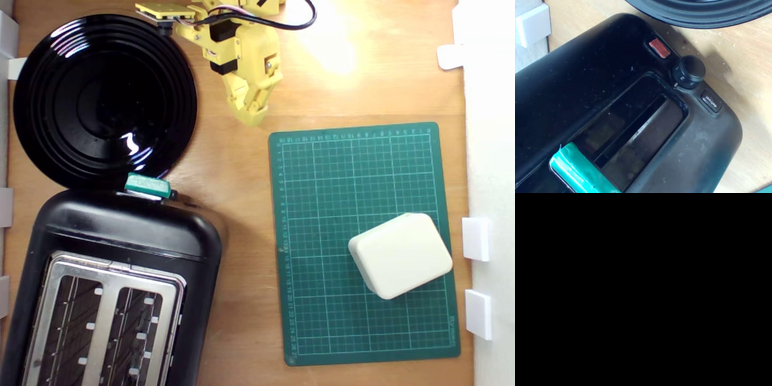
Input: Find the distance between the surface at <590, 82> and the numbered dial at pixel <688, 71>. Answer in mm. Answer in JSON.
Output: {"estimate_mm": 105}
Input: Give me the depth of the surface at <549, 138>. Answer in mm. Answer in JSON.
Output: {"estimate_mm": 199}
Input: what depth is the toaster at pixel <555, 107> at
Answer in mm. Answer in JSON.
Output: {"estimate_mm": 212}
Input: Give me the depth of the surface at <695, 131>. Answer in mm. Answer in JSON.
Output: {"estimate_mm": 260}
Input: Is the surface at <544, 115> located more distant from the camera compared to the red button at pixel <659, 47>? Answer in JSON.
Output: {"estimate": false}
